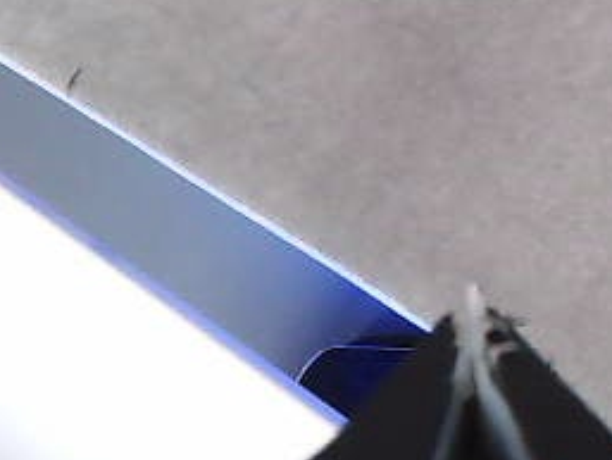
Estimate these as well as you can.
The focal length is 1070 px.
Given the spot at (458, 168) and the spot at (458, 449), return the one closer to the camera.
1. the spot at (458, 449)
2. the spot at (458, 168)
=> 1
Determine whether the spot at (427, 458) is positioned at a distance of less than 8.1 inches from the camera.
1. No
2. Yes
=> 2
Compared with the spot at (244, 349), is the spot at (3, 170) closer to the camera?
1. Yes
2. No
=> 2
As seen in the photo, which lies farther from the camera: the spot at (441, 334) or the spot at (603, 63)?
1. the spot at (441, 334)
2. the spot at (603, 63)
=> 2
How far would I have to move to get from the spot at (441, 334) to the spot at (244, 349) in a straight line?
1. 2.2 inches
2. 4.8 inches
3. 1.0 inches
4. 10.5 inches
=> 4
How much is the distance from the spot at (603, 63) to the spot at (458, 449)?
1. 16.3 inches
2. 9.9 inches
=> 2
